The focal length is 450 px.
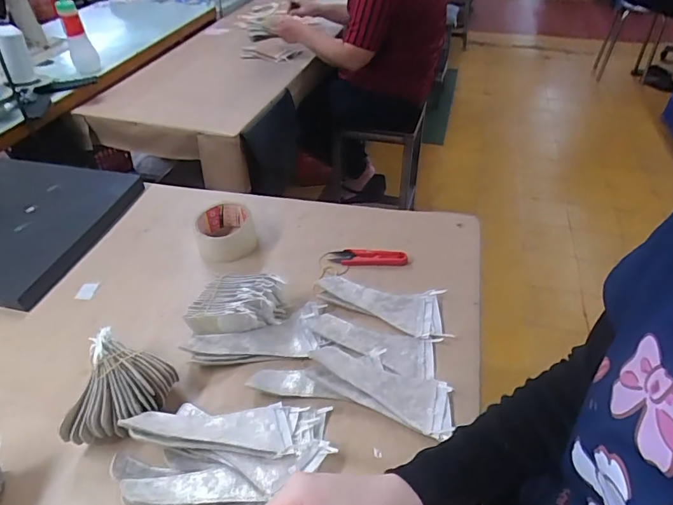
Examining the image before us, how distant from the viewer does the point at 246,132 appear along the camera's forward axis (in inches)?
42.53

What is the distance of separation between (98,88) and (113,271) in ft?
2.548

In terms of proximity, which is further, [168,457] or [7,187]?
[7,187]

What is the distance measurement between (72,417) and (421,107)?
139.2cm

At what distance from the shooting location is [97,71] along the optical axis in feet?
4.256

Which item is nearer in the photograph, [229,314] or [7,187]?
[229,314]

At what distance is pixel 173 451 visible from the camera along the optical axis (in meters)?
0.439

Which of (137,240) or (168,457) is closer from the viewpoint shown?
(168,457)

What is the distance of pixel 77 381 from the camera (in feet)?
1.749

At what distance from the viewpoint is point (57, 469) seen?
0.455 metres

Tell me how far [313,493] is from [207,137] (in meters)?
0.930

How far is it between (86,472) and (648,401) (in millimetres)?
485

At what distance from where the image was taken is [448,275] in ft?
2.061

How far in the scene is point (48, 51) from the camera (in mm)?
1354

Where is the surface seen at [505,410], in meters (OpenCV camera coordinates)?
(0.152, 0.142, 0.408)

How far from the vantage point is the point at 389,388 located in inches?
19.96

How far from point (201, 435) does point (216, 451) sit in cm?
2.1

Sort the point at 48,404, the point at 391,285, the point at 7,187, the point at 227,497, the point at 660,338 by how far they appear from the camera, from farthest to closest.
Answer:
the point at 7,187
the point at 391,285
the point at 48,404
the point at 227,497
the point at 660,338

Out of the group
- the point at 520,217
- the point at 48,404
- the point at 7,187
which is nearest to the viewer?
the point at 48,404

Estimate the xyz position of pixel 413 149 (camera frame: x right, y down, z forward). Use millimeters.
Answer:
(247, -334, 1463)

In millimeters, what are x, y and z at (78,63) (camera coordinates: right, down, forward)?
(-718, -527, 1262)

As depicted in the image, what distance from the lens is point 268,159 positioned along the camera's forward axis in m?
1.237

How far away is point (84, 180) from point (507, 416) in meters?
0.752
